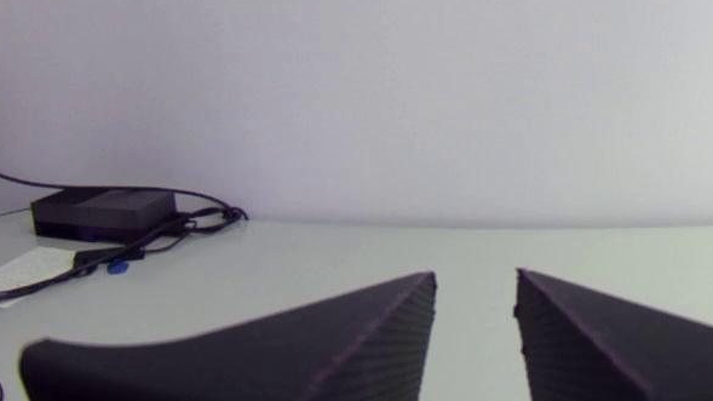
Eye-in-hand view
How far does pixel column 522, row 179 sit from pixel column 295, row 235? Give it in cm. 34.0
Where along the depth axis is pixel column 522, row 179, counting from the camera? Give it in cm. 76.7
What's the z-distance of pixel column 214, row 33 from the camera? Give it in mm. 839
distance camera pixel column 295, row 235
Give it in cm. 81.0
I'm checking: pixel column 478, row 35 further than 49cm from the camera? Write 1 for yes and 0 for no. 1
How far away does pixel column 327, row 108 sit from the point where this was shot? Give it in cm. 81.9
